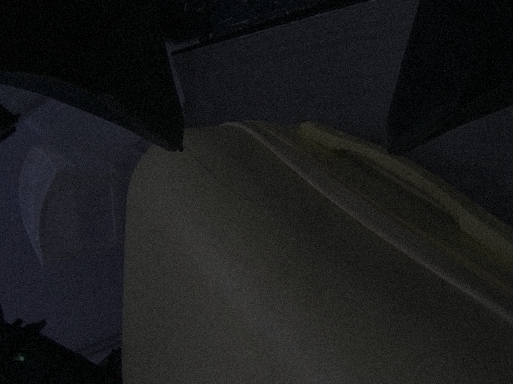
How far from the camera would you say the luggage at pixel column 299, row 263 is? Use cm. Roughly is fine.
18
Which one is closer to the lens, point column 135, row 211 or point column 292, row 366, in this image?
point column 292, row 366
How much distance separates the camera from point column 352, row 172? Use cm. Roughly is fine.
25
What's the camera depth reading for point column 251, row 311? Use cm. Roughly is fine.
18
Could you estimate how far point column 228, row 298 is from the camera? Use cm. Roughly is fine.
19
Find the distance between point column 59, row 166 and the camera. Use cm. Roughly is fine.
60
